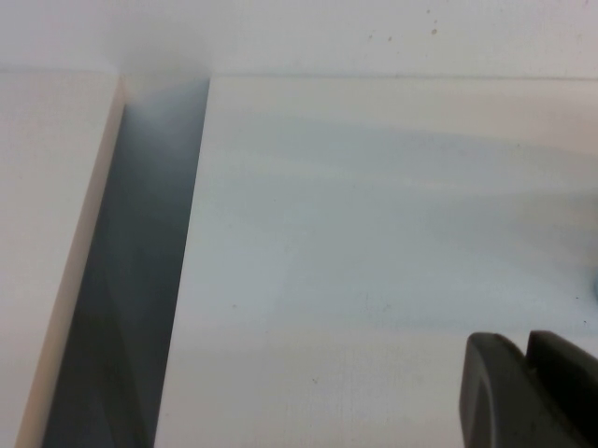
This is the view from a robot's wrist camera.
In camera coordinates, pixel (x=457, y=357) has a depth of 12.9 in.
The distance between the lens and pixel (x=139, y=231) is 28.3 in.
In camera coordinates, pixel (x=457, y=232) has a depth of 16.2 in.
The distance between the lens and pixel (x=298, y=410) is 11.8 in.
From the lens, pixel (x=523, y=186) is about 18.1 in away.
